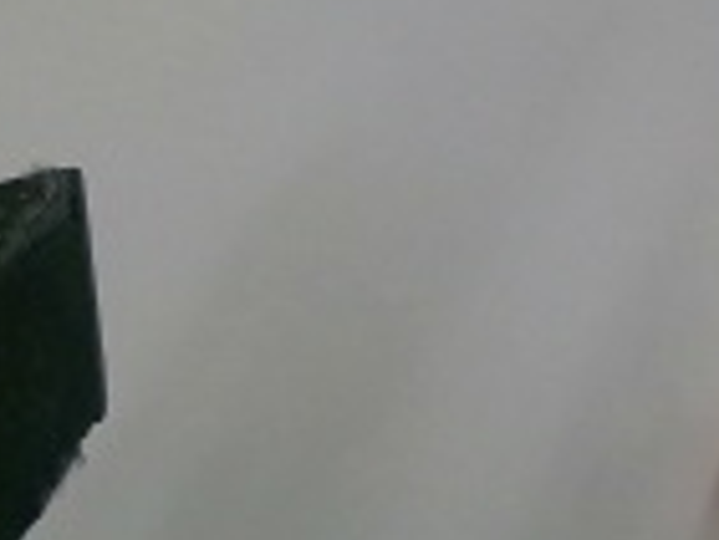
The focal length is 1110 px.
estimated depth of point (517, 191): 0.292 metres.
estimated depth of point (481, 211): 0.291 metres.
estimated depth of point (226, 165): 0.317 metres.
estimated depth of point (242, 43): 0.339 metres.
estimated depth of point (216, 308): 0.294 metres.
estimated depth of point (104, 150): 0.329 metres.
